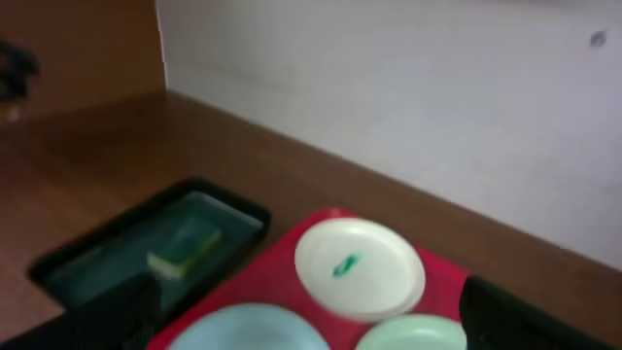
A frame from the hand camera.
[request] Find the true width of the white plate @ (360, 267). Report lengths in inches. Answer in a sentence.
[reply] Side to side, the width of the white plate @ (360, 267) is about 7.4 in.
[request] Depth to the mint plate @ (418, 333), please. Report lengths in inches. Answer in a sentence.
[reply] From the viewpoint of this photo, the mint plate @ (418, 333) is 14.9 in away.
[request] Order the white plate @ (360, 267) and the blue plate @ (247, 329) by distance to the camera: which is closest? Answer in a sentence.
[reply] Comparing the white plate @ (360, 267) and the blue plate @ (247, 329), the smaller distance from the camera belongs to the blue plate.
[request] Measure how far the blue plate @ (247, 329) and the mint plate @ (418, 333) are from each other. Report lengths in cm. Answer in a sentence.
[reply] The estimated distance from the mint plate @ (418, 333) to the blue plate @ (247, 329) is 20.6 cm.
